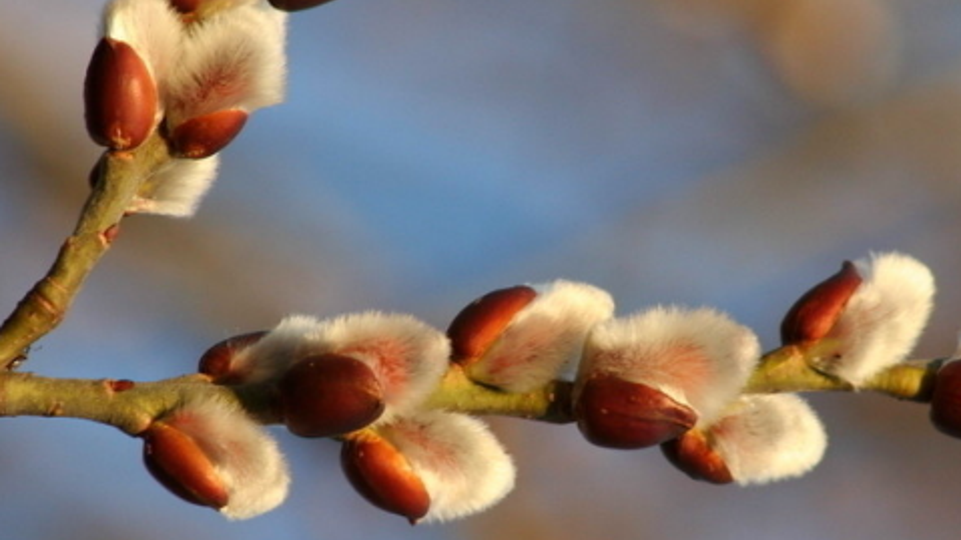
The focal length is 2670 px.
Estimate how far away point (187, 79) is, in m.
0.206
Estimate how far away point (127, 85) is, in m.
0.203
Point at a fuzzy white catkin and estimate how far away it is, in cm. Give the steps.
Position in the image: (677, 354)
Endpoints: (586, 342), (753, 366)
Apparent size = √((753 - 586)² + (366 - 342)²) = 169 px
Actual size ≈ 1.3 cm
Distance from the camera = focal length × actual size / apparent size = 2670 × 1.3 / 169 = 20.5 cm
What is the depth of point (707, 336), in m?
0.208
